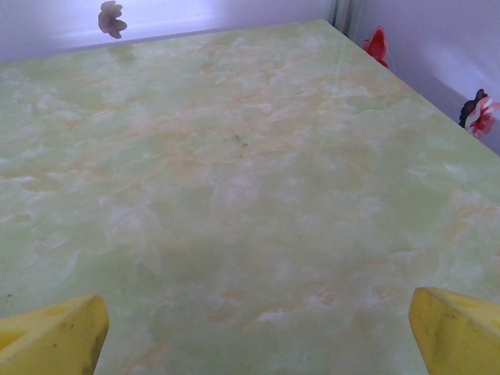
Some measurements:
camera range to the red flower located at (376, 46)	41.2 cm.
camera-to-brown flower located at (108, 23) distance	37.2 cm.
